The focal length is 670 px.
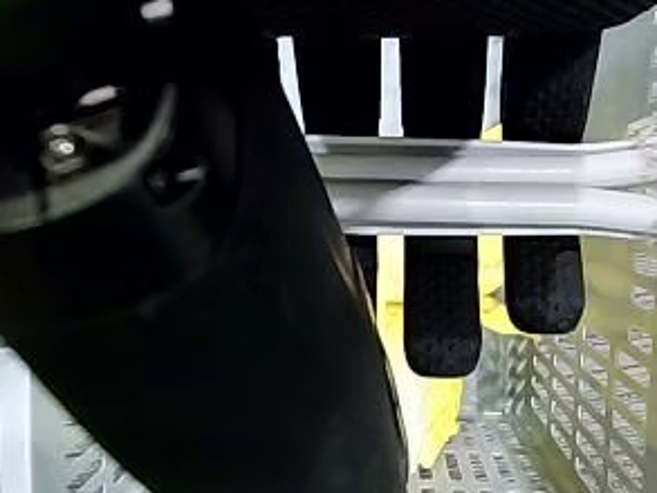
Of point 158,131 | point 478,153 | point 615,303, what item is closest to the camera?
point 158,131

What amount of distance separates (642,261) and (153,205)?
0.856 ft

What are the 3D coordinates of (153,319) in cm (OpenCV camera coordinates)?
(-1.6, 0.7, 6.3)

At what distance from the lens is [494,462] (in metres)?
0.361

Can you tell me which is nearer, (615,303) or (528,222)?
(528,222)

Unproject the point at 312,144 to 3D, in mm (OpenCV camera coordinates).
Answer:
(-2, -17, 114)

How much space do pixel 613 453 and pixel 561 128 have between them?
22.9 centimetres

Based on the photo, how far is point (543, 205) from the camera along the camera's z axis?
11.2 cm

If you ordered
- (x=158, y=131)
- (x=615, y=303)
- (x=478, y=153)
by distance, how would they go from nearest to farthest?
1. (x=158, y=131)
2. (x=478, y=153)
3. (x=615, y=303)

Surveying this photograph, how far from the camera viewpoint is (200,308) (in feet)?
0.210

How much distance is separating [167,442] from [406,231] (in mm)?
56

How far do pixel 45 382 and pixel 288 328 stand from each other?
2.4 centimetres

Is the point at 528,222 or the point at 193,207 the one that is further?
the point at 528,222

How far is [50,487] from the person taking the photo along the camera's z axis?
285 mm

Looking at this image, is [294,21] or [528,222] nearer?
[294,21]

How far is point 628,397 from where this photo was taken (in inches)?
11.17

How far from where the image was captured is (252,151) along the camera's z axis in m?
0.064

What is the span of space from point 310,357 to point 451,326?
6.6 centimetres

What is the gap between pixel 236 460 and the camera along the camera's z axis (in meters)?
0.078

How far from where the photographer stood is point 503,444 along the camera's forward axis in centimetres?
38.2

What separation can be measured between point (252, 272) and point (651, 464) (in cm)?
25.8

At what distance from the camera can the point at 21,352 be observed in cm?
6.8

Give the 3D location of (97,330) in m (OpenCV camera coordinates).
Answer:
(-0.021, 0.008, 0.063)
